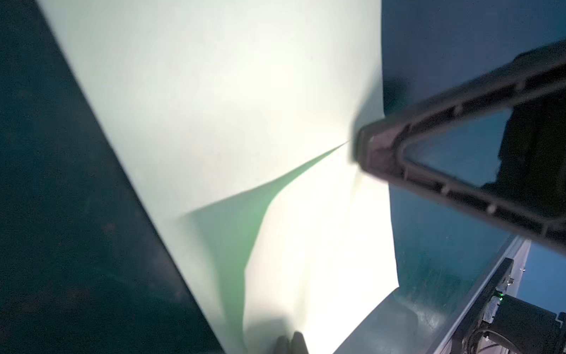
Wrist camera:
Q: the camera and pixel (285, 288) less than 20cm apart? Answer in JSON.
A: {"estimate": true}
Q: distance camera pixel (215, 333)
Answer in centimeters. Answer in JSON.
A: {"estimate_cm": 7.2}
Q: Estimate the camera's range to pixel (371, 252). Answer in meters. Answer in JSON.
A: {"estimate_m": 0.117}
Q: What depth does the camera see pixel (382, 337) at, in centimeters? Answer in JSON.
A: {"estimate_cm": 14.4}
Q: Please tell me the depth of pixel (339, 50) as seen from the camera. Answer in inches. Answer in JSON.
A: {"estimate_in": 3.1}
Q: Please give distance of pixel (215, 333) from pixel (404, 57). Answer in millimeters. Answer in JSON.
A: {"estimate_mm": 125}
